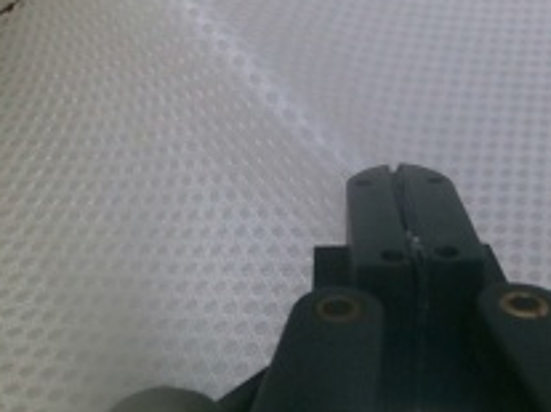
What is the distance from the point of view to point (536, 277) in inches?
4.40

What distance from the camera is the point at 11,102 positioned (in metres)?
0.17

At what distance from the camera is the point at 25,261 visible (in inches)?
5.32

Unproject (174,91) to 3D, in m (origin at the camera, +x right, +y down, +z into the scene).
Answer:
(-0.026, -0.031, 0.157)

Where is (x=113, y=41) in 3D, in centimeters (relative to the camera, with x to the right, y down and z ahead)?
(-4.7, -4.8, 17.2)

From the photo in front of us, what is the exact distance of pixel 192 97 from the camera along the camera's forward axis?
153 mm

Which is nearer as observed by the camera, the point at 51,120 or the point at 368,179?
the point at 368,179

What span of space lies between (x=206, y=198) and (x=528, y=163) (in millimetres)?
78

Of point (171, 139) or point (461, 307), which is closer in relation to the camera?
point (461, 307)

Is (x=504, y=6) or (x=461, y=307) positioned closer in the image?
(x=461, y=307)

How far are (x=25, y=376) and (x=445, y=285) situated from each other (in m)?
0.08

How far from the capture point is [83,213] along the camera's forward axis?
5.61 inches

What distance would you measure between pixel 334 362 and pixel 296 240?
0.194 feet

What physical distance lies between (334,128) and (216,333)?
0.186 ft

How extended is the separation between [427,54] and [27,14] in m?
0.12

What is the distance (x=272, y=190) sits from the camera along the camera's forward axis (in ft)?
0.42

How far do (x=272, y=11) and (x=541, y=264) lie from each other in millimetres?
105

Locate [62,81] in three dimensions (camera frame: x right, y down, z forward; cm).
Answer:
(-6.1, -3.6, 17.3)

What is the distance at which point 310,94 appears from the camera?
149mm

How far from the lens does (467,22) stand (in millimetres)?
162

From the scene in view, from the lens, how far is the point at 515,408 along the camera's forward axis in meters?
0.06
